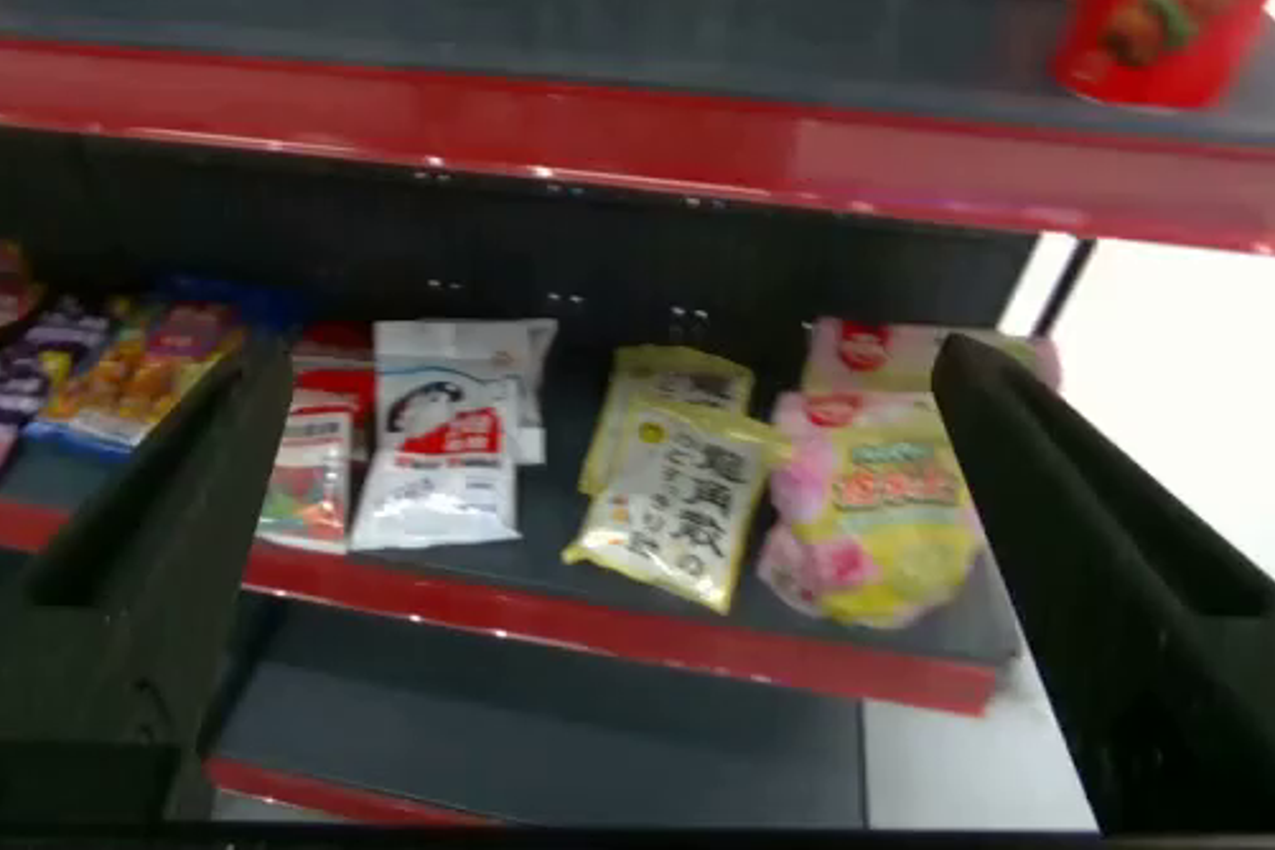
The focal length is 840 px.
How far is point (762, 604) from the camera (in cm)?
65.3
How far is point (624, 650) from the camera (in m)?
0.666
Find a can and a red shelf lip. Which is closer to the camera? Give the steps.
Can: pixel (1171, 6), depth ≈ 31.8 cm
Red shelf lip: pixel (945, 171), depth ≈ 35.0 cm
Comparison: 31.8 < 35.0
Answer: can
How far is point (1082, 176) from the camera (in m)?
0.342
